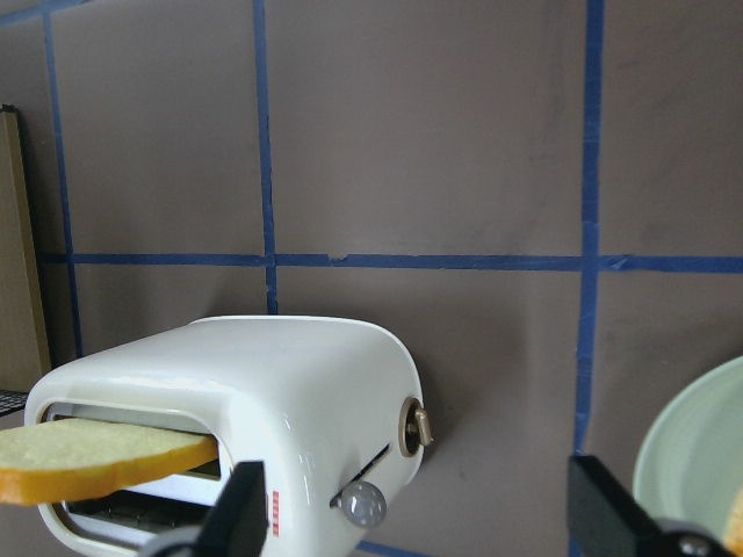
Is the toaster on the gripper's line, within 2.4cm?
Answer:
nope
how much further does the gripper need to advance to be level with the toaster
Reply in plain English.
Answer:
The fingertips would draw level with the toaster after a forward move of 12.5cm.
